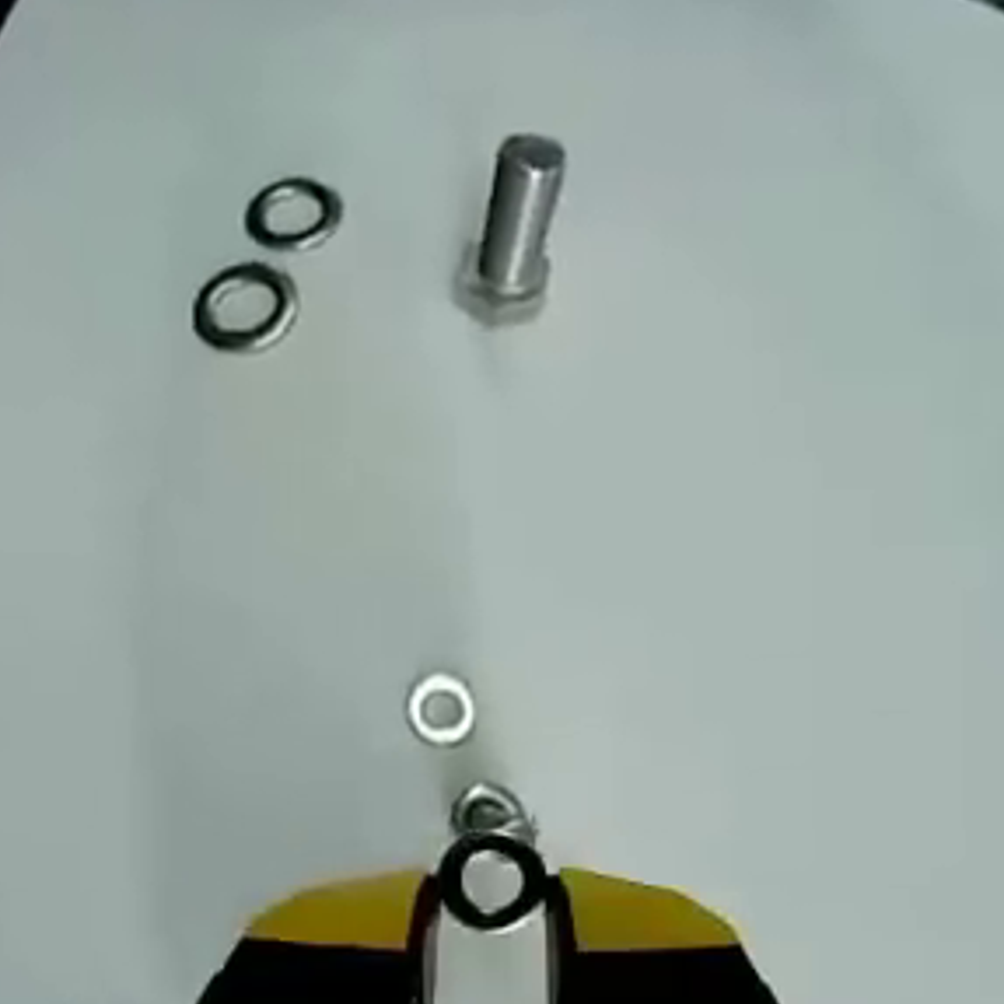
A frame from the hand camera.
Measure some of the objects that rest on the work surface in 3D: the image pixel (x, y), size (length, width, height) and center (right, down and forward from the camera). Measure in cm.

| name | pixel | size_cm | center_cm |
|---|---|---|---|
| silver metal bolt | [505, 278] | [2.6, 2.1, 6.7] | [0.4, -7.9, 21.4] |

